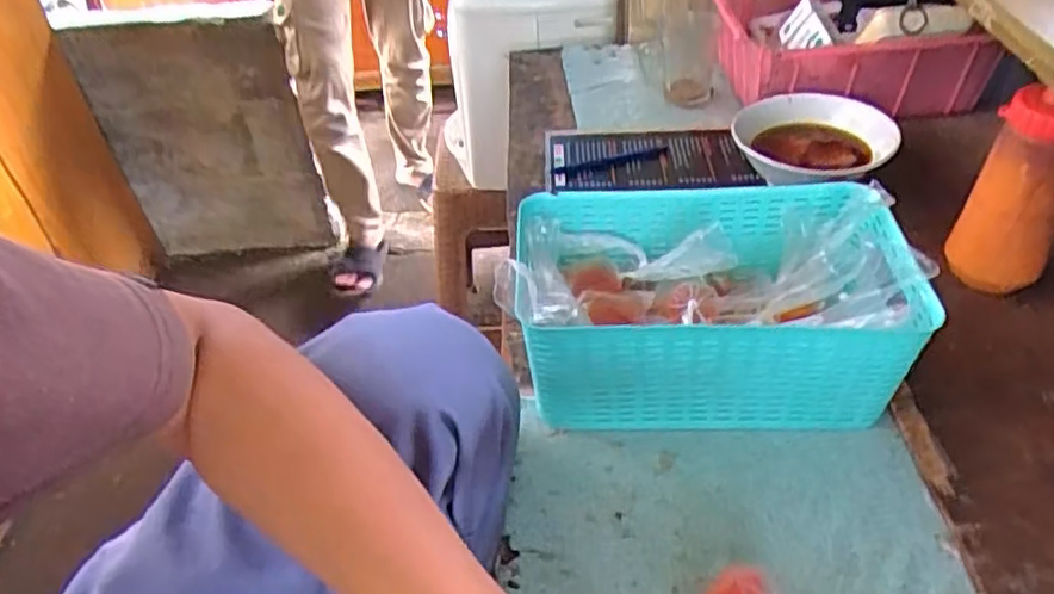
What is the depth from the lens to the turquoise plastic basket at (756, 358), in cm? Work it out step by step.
Edges: (515, 310), (946, 310)
True size parallel to the image plane ≈ 33.3 cm
Size in the image = 946 − 515 = 431 px
Focal length ≈ 780 px
Distance from the camera = focal length × true size ÷ size in the image = 780 × 33.3 ÷ 431 = 60.3 cm
